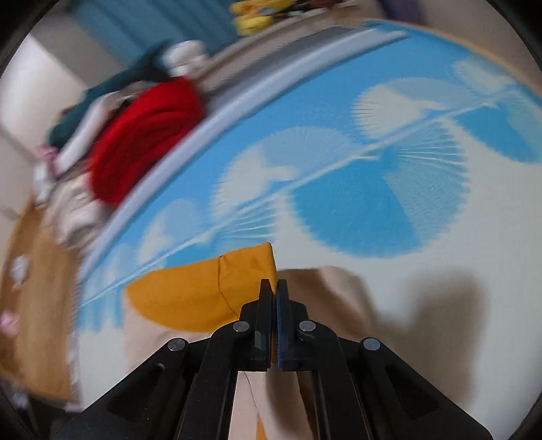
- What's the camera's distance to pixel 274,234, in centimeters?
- Seen from the camera, pixel 274,234 lies at a depth of 27.4 cm.
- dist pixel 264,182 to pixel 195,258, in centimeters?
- The actual distance between pixel 264,182 and pixel 195,258 is close to 17.0 cm.
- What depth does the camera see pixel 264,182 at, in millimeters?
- Pixel 264,182 has a depth from the camera of 333 mm.
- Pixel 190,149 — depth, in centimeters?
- The camera is separated from pixel 190,149 by 57.0 cm.
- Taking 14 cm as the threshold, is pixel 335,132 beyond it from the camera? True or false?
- True
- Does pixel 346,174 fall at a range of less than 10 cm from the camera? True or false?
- False
